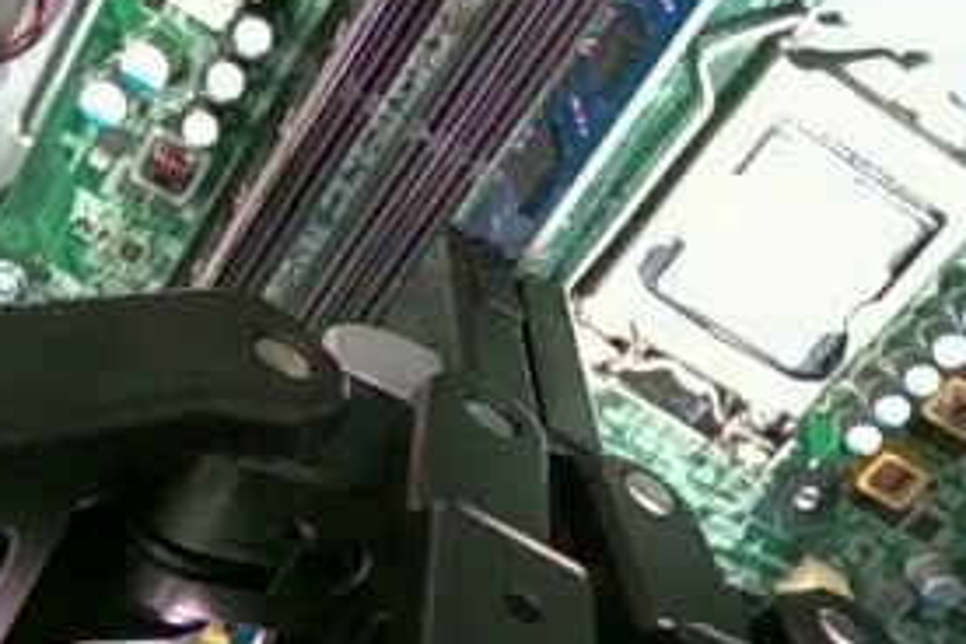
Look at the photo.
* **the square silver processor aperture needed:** 55 mm
